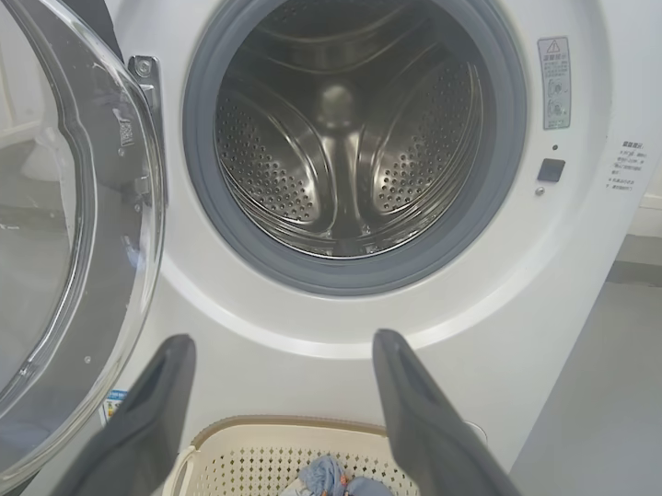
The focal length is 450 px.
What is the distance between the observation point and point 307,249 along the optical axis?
51.8cm

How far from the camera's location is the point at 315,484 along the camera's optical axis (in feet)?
1.76

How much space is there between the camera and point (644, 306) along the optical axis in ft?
4.01

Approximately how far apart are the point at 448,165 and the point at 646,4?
20.7cm

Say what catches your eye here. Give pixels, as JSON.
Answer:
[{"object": "drum", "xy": [352, 119]}]

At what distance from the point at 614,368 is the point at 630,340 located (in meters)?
0.14

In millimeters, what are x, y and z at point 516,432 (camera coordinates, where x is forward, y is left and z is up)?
(604, -239, -240)

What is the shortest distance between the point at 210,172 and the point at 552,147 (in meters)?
0.33

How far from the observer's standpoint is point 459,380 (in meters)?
0.56

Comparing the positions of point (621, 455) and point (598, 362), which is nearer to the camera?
point (621, 455)

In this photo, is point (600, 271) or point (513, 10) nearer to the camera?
point (513, 10)

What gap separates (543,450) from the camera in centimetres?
72.8

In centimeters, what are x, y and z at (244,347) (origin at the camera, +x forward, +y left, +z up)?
(52.7, 10.0, -11.6)

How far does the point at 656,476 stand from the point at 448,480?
84.6 cm

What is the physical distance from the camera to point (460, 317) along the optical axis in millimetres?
537

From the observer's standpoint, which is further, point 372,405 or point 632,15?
point 372,405

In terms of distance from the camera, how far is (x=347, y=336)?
54.8cm

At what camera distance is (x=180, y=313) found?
499mm
